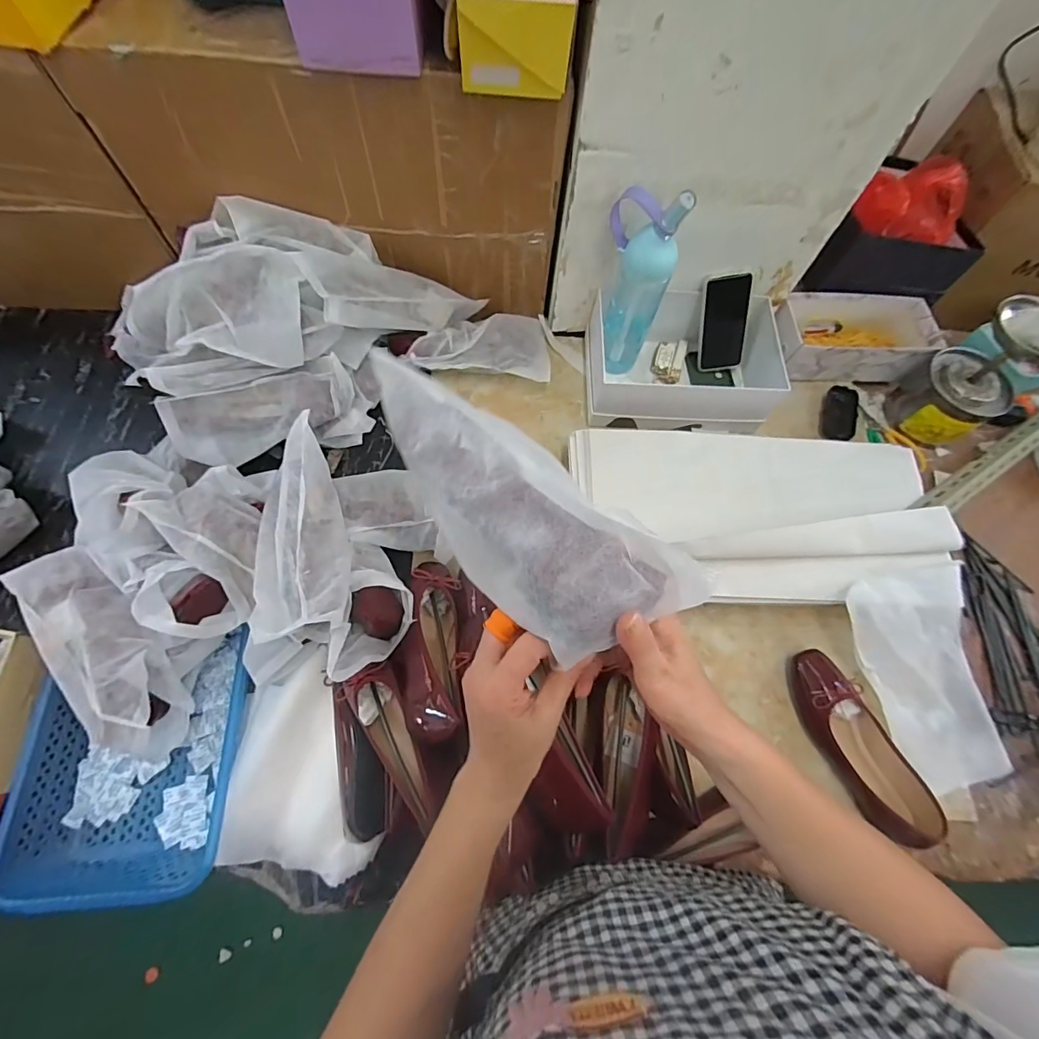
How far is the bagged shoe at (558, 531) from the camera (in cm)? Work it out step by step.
Edges: (371, 350), (704, 600)
Physical span across the view ≈ 27.8 cm
Apparent span = √((704 − 371)² + (600 − 350)²) = 416 px
Focal length ≈ 470 px
Distance = focal length × physical span ÷ apparent span = 470 × 27.8 ÷ 416 = 31.4 cm
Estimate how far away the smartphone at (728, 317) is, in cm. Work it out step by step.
Edges: (729, 275), (718, 372)
Physical span across the view ≈ 17.2 cm
Apparent span = √((729 − 718)² + (372 − 275)²) = 98 px
Distance = focal length × physical span ÷ apparent span = 470 × 17.2 ÷ 98 = 82.5 cm
